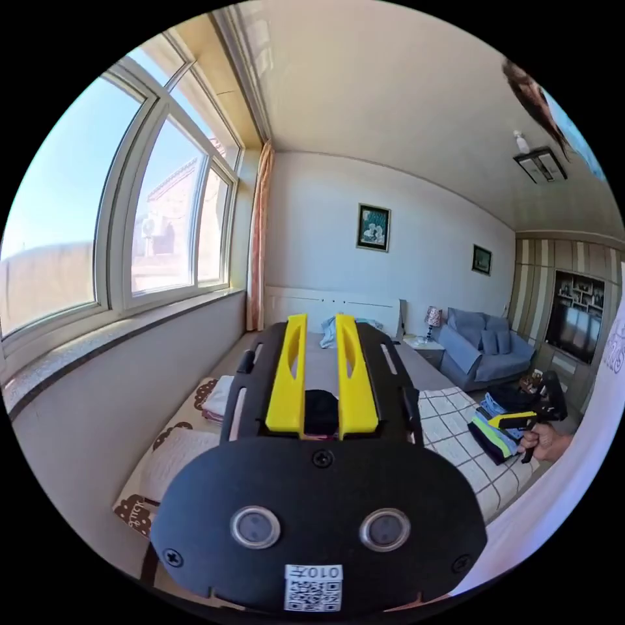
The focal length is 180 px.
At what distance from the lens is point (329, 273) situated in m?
2.133

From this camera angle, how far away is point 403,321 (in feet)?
7.536

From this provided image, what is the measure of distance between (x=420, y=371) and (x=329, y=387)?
2.782 feet

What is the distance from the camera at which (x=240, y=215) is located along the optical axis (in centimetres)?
168.3

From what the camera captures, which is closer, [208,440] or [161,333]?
[208,440]

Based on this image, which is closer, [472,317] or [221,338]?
[221,338]

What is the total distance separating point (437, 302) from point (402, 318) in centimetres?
61.9

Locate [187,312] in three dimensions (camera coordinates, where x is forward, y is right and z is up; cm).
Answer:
(86.6, -70.6, 3.4)

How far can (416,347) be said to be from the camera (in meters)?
1.980

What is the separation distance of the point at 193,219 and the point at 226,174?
0.776m

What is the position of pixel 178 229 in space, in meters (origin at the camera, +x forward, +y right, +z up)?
(0.954, -0.941, 0.613)

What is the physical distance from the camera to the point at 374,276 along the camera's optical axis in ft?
7.072

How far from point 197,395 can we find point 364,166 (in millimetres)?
2905

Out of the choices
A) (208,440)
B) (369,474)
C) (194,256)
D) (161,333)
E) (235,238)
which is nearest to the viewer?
(369,474)

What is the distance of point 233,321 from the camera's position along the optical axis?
165.4 centimetres

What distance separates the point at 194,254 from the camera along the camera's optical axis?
1104 millimetres

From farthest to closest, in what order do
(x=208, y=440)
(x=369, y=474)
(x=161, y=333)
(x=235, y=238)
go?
(x=235, y=238) > (x=161, y=333) > (x=208, y=440) > (x=369, y=474)

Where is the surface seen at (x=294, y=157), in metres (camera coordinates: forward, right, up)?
(1.745, -0.248, 2.026)

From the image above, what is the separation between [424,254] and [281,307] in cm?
200.2

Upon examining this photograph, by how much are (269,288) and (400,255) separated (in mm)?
1687

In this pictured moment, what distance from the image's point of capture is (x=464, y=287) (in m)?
2.209

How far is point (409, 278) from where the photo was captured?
2166mm

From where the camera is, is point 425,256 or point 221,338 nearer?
point 221,338
